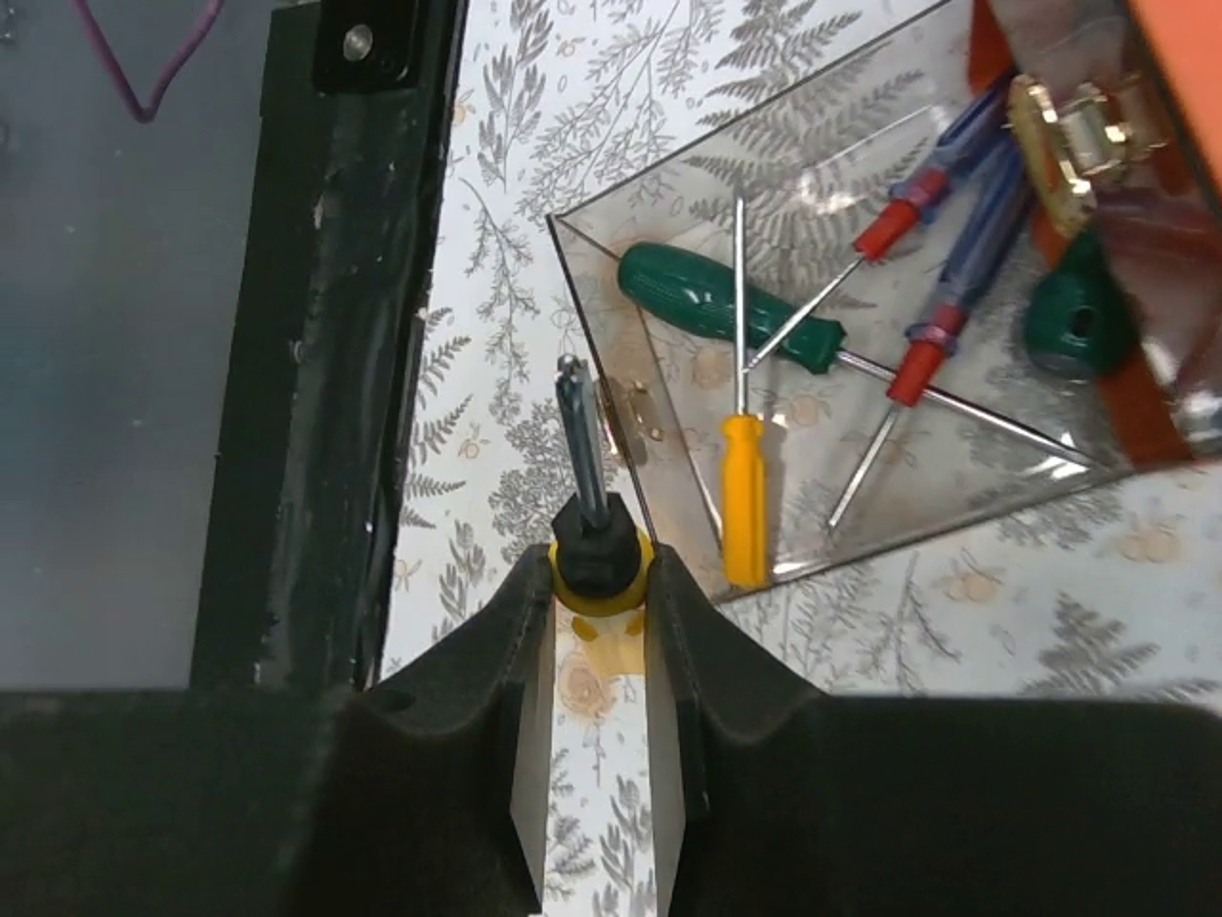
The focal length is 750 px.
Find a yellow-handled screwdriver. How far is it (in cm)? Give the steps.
Location: (745, 482)
Endpoints: (735, 197), (746, 587)
Size in the image = √((746 − 735)² + (587 − 197)²) = 390 px
Actual size ≈ 15.1 cm
Distance from the camera = focal length × actual size / size in the image = 750 × 15.1 / 390 = 29.0 cm
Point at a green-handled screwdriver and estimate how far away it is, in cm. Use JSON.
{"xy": [684, 287], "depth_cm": 29.9}
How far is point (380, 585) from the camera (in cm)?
39.3
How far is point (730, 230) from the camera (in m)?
0.326
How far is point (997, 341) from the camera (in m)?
0.282
